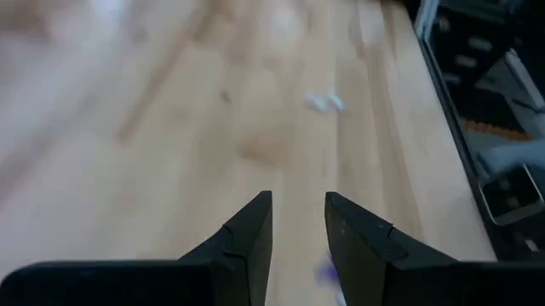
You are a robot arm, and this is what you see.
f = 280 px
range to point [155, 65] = 28.2 centimetres
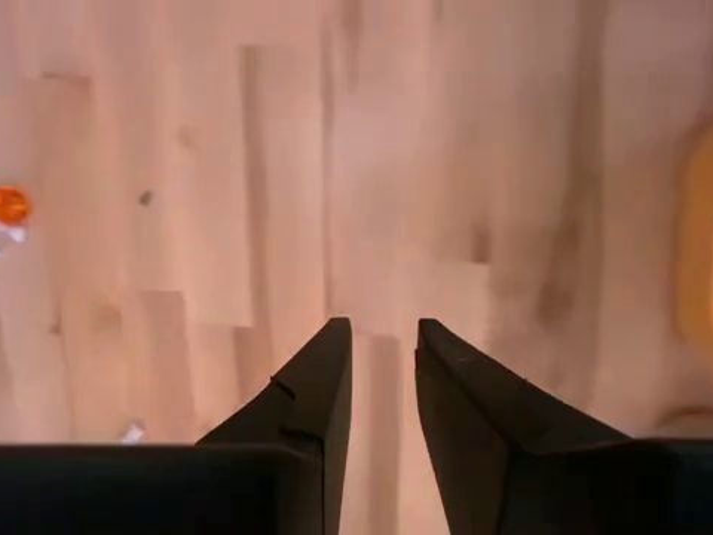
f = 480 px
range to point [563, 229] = 24.5 centimetres
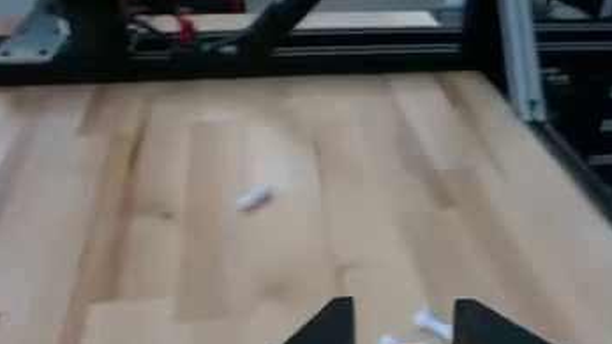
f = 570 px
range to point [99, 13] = 51.6 centimetres
